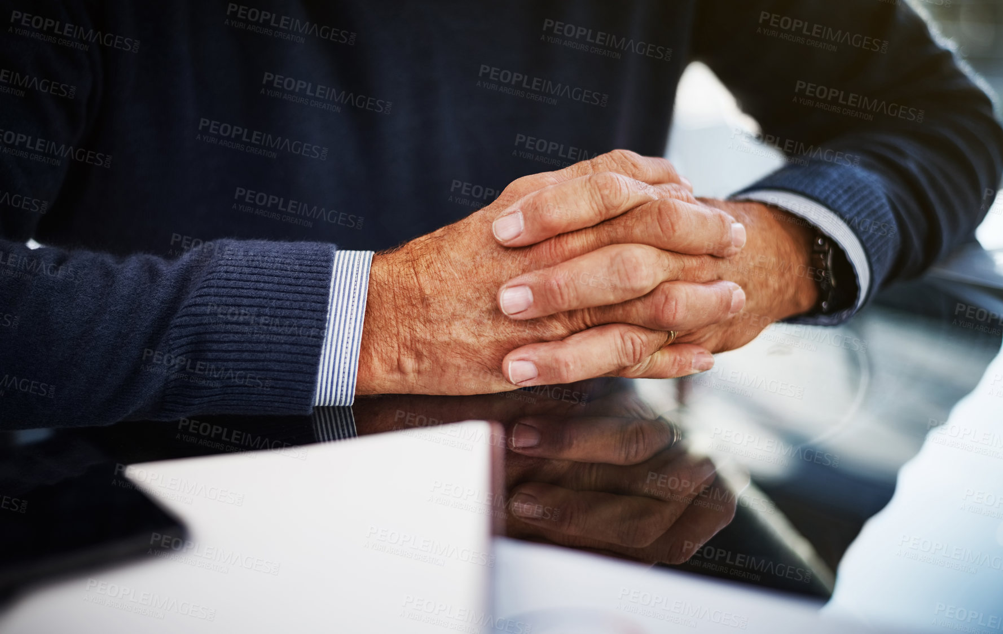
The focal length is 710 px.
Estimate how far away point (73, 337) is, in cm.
31.4
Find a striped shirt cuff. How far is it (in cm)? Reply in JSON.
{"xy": [344, 329], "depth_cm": 35.2}
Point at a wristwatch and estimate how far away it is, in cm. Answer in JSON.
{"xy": [826, 271], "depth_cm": 47.8}
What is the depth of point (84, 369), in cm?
31.4
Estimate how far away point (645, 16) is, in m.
0.610
